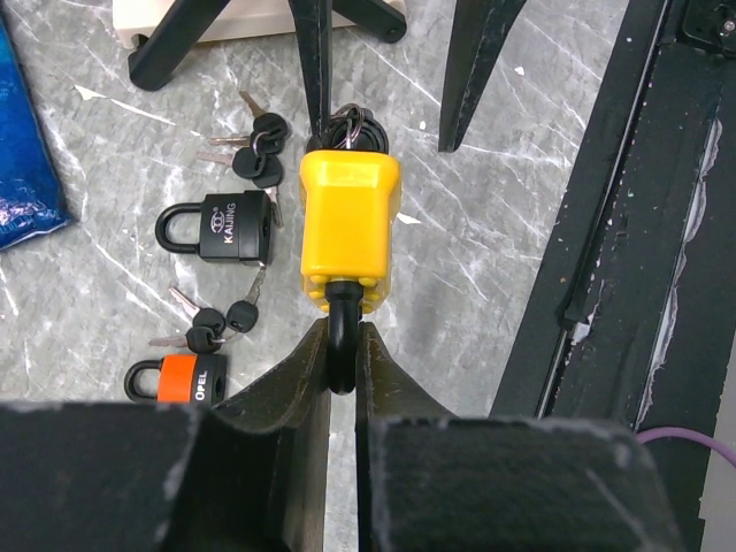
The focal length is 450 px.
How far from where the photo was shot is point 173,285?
35.4cm

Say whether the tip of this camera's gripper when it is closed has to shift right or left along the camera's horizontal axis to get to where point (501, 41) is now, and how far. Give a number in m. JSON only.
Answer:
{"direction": "right", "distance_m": 0.043}

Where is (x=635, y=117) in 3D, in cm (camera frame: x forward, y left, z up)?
(39.8, -24.0, 14.4)

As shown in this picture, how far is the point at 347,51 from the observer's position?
15.98 inches

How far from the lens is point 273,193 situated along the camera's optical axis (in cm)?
37.0

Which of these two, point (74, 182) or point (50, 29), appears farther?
point (50, 29)

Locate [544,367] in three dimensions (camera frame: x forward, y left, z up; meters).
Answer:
(0.351, -0.139, -0.069)

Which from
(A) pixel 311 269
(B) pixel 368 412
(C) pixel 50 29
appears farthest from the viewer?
(C) pixel 50 29

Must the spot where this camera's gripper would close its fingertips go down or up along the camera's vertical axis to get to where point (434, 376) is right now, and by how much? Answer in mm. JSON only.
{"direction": "down", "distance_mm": 57}

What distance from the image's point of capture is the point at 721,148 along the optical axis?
385mm

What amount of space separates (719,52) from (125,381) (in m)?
0.58

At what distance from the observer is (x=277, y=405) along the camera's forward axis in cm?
8.0

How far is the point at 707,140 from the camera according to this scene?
38.8 cm

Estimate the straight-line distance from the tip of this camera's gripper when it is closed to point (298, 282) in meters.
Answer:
0.21

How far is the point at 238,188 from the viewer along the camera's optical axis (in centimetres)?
37.4

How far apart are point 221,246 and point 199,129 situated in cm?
12.0

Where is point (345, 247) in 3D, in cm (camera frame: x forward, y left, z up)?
(11.4, 0.5, 0.8)

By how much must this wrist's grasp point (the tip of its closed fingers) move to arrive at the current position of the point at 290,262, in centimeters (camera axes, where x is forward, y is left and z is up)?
(21.1, 5.5, 3.1)

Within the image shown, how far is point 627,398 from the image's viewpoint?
338 millimetres

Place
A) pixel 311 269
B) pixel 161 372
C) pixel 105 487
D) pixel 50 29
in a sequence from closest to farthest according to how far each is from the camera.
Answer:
1. pixel 105 487
2. pixel 311 269
3. pixel 161 372
4. pixel 50 29

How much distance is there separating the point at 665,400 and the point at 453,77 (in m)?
0.32

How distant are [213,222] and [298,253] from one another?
69 mm

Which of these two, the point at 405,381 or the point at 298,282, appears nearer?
the point at 405,381

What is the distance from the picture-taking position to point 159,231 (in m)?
0.35

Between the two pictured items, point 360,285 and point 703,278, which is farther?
point 703,278

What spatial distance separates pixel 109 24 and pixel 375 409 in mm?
480

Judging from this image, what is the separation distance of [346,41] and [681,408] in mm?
411
